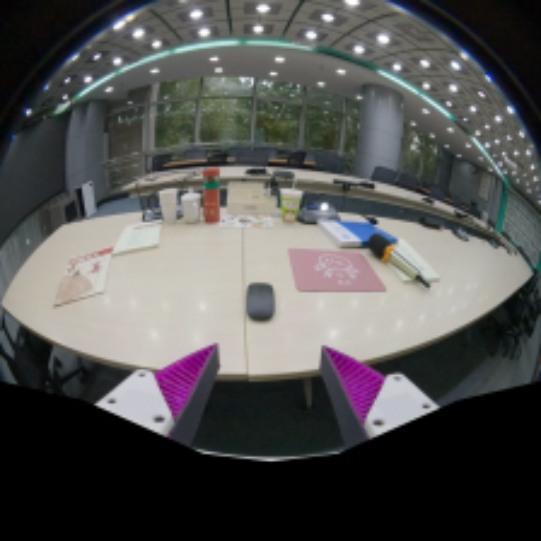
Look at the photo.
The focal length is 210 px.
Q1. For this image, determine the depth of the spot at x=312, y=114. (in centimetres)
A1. Maybe 451.3 centimetres.

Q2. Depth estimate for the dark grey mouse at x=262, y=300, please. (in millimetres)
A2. I'd say 430 millimetres.

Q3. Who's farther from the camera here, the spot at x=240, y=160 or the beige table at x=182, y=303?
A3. The spot at x=240, y=160.

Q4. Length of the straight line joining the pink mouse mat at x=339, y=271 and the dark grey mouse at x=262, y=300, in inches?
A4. Best guess: 10.6 inches.

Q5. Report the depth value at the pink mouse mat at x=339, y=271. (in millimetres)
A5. Somewhere near 582 millimetres.

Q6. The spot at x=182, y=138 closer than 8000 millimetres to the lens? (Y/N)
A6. Y

